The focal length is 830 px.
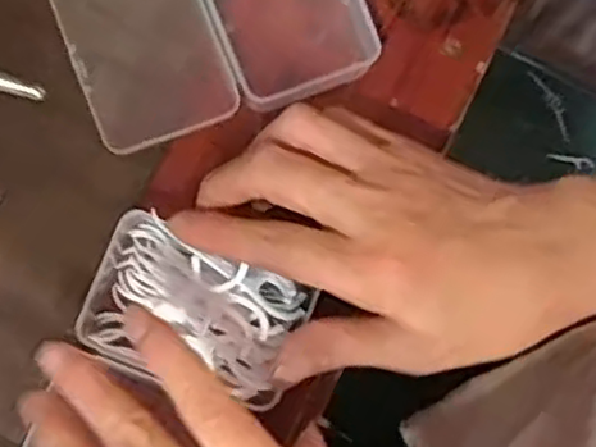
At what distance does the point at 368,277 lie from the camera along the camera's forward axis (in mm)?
297

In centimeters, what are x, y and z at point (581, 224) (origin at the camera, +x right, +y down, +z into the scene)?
(10.2, 0.1, 32.0)

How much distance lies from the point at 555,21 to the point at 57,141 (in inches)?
33.34

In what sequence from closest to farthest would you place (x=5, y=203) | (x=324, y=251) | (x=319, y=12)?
(x=324, y=251) < (x=5, y=203) < (x=319, y=12)

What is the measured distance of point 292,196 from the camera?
311mm

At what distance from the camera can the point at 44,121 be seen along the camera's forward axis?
0.354m

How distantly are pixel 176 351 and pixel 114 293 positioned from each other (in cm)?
7.3

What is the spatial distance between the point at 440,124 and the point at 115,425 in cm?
19.6

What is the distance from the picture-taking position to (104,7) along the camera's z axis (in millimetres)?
346

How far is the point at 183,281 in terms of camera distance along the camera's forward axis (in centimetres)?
33.6

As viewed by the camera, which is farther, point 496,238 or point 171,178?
point 171,178

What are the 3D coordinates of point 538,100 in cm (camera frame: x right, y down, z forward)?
(34.0, -17.4, 125.5)

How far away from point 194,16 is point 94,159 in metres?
0.075

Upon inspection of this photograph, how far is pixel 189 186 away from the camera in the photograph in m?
0.363

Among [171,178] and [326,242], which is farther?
[171,178]

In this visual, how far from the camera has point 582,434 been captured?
402mm

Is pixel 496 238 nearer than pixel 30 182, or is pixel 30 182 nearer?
pixel 496 238

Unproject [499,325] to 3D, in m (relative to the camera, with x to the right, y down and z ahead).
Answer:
(0.071, 0.037, 0.308)

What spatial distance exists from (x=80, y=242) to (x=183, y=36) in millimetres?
99

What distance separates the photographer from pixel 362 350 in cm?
31.3

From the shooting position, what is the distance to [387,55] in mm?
388

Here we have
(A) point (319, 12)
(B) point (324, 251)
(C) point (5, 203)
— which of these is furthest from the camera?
(A) point (319, 12)

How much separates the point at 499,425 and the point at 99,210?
0.259m
